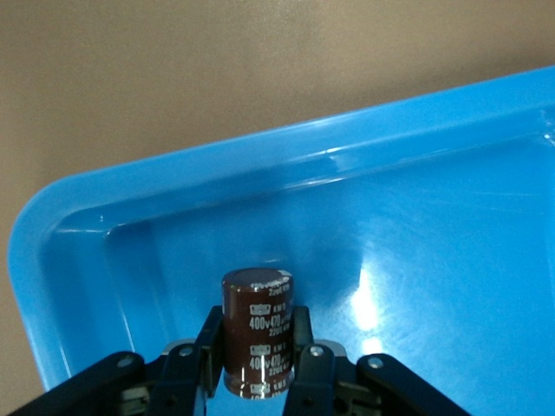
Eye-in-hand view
measured distance the capacitor seen at column 257, row 334 to the blue tray seen at column 173, row 186 (millimetres) = 65
range to the blue tray seen at column 173, row 186 (millimetres) = 127
the capacitor seen at column 257, row 334 distance from viewpoint (millimetres) = 129
depth reading for the spot at column 205, row 276 (millimetres) = 160
the spot at column 361, row 130 depth estimate (millimetres) = 123
camera-to-spot at column 386, row 189 distance (millimetres) = 153
camera range to the spot at column 526, row 157 (millimetres) = 150
estimated depth of the spot at column 244, row 295 (millimetres) = 127
